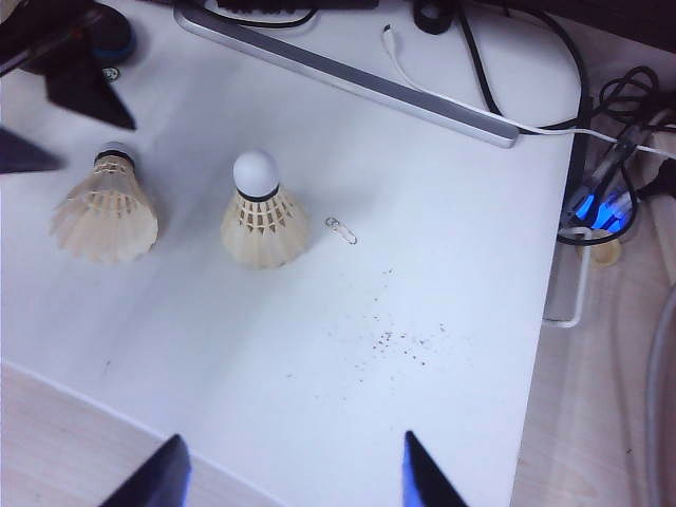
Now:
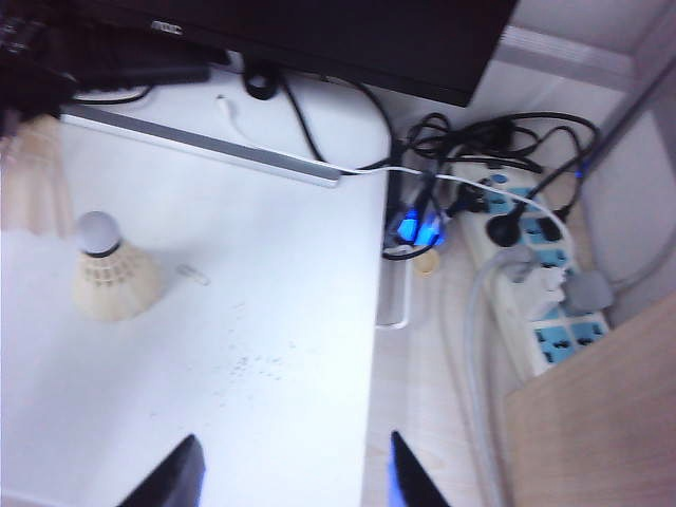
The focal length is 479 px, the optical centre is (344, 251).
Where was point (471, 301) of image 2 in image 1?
[655, 307]
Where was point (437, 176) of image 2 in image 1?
[638, 148]
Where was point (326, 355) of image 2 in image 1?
[481, 347]
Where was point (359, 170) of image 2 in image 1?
[541, 129]
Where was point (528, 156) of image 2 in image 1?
out of view
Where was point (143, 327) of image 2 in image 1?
[285, 280]
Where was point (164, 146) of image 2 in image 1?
[322, 80]
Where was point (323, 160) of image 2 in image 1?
[498, 112]
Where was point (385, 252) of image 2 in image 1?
[559, 234]
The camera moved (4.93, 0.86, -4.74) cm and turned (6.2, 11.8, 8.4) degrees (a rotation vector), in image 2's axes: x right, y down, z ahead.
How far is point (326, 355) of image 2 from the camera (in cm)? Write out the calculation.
Match in image 1: (481, 347)
Lens distortion: small
Corrected for the turn = (481, 347) rotated by (-6.2, -11.8, -8.4) degrees = (397, 383)
Parallax in x = 397 - 326 = 71 px
Pixels from centre = 397 - 344 = 53 px
Depth = (focal length * move right - pixels from centre * move ahead) / parallax = (479 * 4.93 - 53 * (-4.74)) / 71 = (2361.47 - (-251.22)) / 71 = 2612.69 / 71 = 36.8 cm
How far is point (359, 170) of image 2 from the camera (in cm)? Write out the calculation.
Match in image 1: (541, 129)
Lens distortion: small
Corrected for the turn = (541, 129) rotated by (-6.2, -11.8, -8.4) degrees = (416, 170)
Parallax in x = 416 - 359 = 57 px
Pixels from centre = 416 - 344 = 72 px
Depth = (focal length * move right - pixels from centre * move ahead) / parallax = (479 * 4.93 - 72 * (-4.74)) / 57 = (2361.47 - (-341.28)) / 57 = 2702.75 / 57 = 47.4 cm
